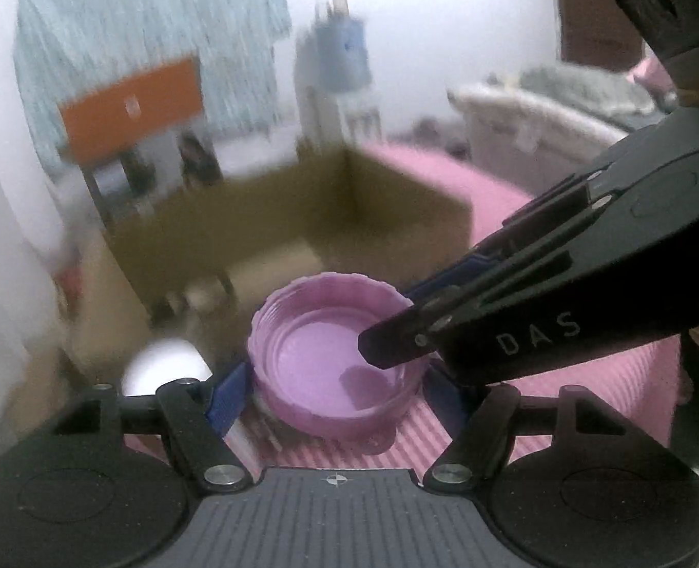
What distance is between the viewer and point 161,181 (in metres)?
1.07

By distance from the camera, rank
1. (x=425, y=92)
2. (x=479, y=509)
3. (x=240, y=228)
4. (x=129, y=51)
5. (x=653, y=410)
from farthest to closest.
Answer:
(x=425, y=92), (x=129, y=51), (x=240, y=228), (x=653, y=410), (x=479, y=509)

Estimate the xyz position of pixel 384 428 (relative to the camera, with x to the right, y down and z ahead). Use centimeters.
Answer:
(1.3, 5.3, 13.4)

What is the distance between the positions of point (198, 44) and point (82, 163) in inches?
34.14

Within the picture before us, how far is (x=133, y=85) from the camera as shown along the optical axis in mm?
866

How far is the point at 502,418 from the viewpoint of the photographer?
82mm

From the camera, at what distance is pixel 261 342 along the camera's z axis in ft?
0.48

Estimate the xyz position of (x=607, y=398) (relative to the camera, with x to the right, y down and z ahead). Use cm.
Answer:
(20.9, 9.4, 25.1)

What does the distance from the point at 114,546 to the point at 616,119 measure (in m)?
0.87

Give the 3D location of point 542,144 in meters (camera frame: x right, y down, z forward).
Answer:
(0.398, -0.282, 0.681)

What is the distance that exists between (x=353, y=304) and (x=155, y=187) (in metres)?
1.13

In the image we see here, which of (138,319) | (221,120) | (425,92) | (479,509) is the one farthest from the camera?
(425,92)

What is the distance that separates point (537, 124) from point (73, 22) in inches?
68.24

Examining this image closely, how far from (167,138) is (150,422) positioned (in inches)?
45.85

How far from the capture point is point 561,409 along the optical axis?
7.9cm

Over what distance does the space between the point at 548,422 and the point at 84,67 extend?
5.982ft

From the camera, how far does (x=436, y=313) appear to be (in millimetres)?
113

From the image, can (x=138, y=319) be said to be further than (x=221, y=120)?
No

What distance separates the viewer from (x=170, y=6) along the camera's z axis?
1.20 meters

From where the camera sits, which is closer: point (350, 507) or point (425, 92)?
point (350, 507)

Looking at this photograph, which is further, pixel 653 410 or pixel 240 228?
pixel 240 228

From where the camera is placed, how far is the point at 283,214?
17.72 inches

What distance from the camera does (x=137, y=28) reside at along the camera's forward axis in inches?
46.36
